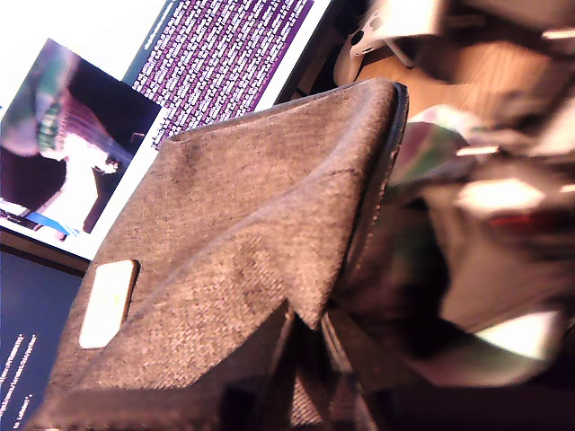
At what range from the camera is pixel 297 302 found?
11.8 cm

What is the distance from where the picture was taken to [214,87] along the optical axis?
0.51 meters

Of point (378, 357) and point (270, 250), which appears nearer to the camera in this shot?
point (378, 357)

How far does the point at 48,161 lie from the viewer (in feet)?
1.51

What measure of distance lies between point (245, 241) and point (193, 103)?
41.4 centimetres

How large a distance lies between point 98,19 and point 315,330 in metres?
0.47

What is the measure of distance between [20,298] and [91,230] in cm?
10.4

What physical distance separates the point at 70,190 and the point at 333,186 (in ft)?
1.44

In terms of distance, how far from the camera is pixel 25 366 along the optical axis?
1.450 ft

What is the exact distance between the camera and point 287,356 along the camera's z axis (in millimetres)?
104

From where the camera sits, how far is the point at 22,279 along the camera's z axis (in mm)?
463

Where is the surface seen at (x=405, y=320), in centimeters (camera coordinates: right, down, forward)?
(4.9, 4.4, 17.8)

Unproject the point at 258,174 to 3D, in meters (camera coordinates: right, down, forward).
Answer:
(-0.018, -0.023, 0.204)

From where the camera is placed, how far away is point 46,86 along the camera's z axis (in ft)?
1.44

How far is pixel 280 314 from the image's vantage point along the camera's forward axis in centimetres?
11.5

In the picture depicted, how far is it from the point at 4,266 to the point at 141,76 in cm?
26.4

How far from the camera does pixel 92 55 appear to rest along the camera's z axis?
45.0 centimetres

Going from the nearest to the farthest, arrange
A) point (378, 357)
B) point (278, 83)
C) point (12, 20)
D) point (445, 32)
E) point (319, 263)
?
point (378, 357), point (319, 263), point (445, 32), point (12, 20), point (278, 83)

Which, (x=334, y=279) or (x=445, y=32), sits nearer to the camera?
(x=334, y=279)

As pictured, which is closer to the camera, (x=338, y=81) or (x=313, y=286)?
(x=313, y=286)

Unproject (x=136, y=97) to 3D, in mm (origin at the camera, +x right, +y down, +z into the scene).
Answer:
(-185, -144, 479)

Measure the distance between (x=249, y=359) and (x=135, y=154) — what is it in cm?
45.9

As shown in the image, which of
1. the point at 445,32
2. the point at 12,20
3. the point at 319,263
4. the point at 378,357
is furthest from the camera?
the point at 12,20
